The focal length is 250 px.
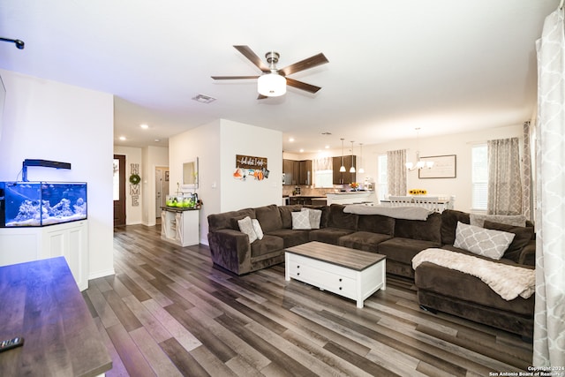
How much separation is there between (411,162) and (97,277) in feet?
25.5

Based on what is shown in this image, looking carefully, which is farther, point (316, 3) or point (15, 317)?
point (316, 3)

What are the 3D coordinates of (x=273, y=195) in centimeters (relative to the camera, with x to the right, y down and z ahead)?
(-23, 17, 621)

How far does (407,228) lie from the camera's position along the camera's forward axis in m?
4.00

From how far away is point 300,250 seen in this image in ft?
11.2

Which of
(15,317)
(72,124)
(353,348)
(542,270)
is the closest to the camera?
(15,317)

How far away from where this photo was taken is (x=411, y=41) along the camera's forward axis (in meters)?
2.40

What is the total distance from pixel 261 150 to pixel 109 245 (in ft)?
11.4

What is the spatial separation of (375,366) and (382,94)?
3468mm

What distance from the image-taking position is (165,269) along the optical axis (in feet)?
13.0

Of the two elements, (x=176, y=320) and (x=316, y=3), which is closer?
(x=316, y=3)

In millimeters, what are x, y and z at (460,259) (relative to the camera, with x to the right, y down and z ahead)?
(1861, 739, 2633)

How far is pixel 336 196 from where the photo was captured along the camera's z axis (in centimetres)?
692

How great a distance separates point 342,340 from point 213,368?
1057mm

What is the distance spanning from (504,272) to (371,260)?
1186mm

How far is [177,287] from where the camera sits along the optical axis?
10.8ft

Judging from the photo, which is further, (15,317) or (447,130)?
(447,130)

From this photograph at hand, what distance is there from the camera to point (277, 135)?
630 centimetres

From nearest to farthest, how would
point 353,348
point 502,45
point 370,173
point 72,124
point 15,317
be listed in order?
point 15,317 < point 353,348 < point 502,45 < point 72,124 < point 370,173

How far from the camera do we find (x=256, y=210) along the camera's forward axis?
486 cm

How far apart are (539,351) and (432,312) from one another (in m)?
0.96

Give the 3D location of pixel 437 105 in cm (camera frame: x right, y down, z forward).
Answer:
(267, -143, 434)

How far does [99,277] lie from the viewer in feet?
11.8
